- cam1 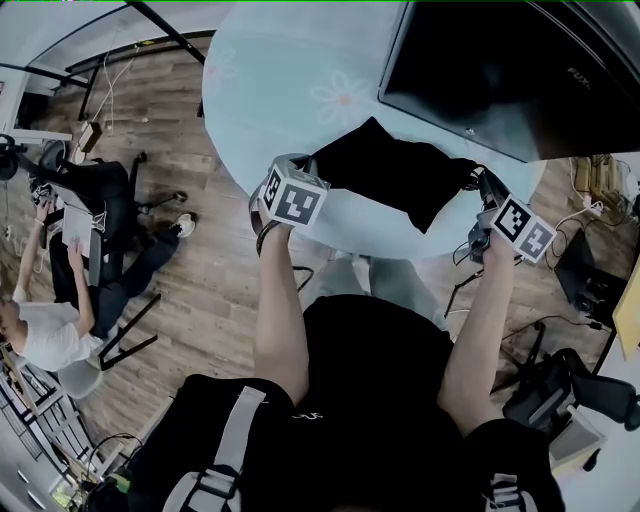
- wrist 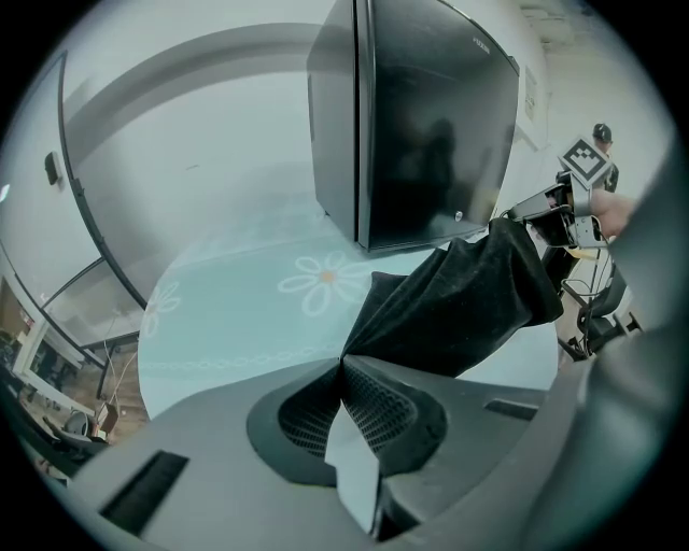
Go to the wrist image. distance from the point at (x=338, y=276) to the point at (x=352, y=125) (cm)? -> Approximately 22.9 cm.
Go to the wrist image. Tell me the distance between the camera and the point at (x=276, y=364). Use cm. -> Approximately 16.5 cm.
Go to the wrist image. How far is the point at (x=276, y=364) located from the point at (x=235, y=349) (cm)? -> Approximately 6.2 cm.
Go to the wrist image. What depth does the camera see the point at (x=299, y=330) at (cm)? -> Approximately 19.7 cm.
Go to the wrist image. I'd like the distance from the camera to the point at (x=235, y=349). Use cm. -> Approximately 17.4 cm.
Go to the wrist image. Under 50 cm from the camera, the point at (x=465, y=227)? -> Yes.
